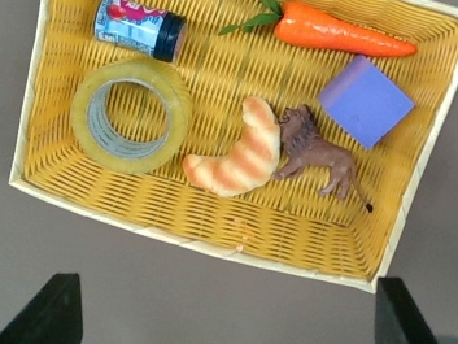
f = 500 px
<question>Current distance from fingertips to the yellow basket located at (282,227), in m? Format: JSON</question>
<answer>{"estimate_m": 0.380}</answer>
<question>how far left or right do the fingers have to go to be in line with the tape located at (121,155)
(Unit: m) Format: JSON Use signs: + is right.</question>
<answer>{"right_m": -0.130}</answer>
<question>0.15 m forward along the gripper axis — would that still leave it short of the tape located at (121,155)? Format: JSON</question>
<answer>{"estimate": true}</answer>
